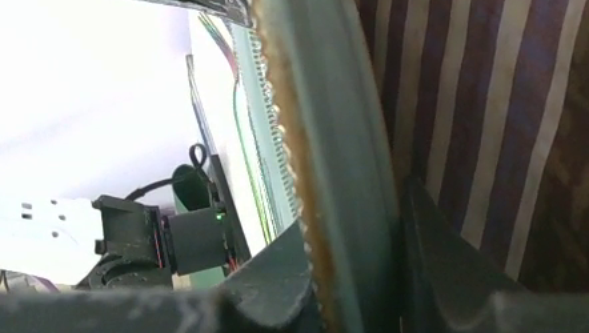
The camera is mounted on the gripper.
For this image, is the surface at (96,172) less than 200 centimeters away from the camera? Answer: yes
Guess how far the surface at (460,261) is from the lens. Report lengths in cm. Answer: about 8.5 centimeters
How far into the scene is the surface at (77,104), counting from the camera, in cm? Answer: about 85.1 centimeters
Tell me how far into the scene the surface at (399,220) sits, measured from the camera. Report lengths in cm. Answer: about 10.7 centimeters
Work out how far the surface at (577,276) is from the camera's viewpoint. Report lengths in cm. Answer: about 9.6 centimeters
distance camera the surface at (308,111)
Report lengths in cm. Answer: about 7.4 centimeters
